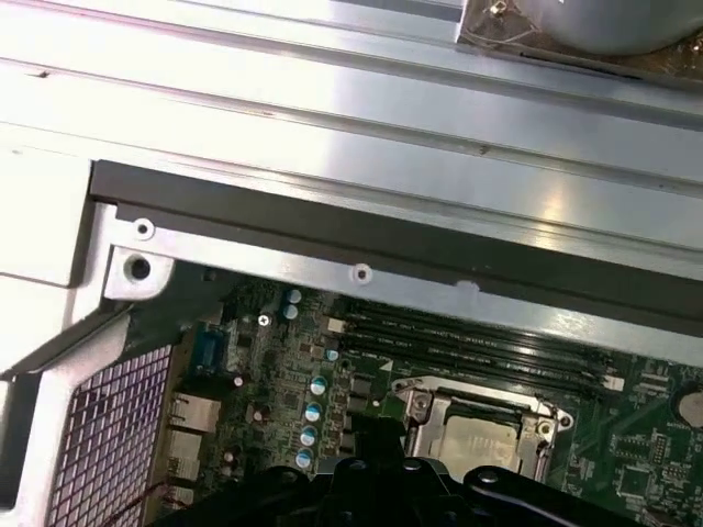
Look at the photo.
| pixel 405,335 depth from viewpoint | 245 mm. |
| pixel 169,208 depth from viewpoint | 97 mm. |
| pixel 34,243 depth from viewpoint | 99 mm. |
